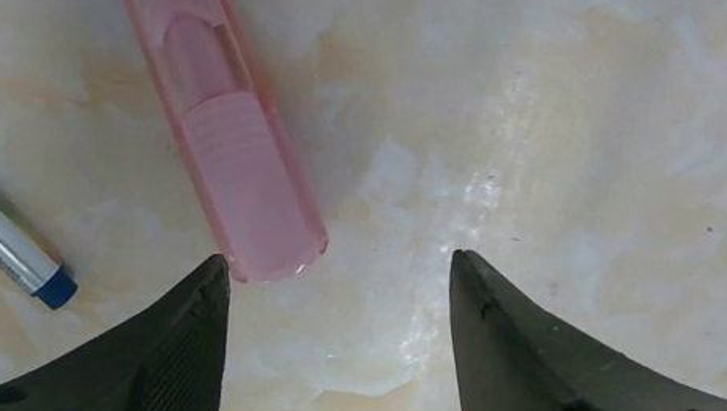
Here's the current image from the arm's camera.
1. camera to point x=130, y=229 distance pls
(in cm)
The camera is 17.6 cm from point x=130, y=229.
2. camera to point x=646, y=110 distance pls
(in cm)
The camera is 18.9 cm from point x=646, y=110.
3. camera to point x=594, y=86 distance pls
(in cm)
The camera is 18.4 cm from point x=594, y=86.
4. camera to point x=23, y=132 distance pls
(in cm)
The camera is 16.3 cm from point x=23, y=132.
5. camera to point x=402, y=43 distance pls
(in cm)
The camera is 17.1 cm from point x=402, y=43.
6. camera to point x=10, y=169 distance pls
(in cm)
The camera is 16.6 cm from point x=10, y=169.
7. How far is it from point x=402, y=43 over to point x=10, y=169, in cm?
~10.2 cm
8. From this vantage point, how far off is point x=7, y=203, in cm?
16.8 cm or so.
